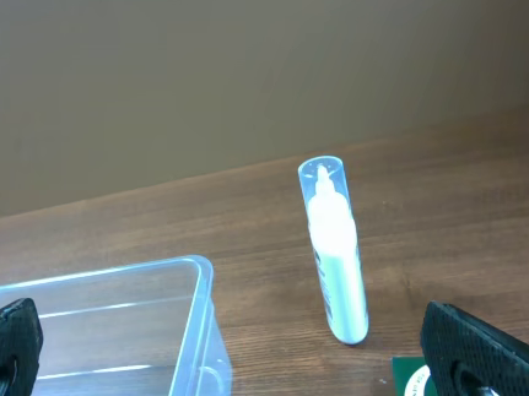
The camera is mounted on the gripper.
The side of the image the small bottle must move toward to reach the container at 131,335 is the left.
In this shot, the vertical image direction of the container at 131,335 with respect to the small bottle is down.
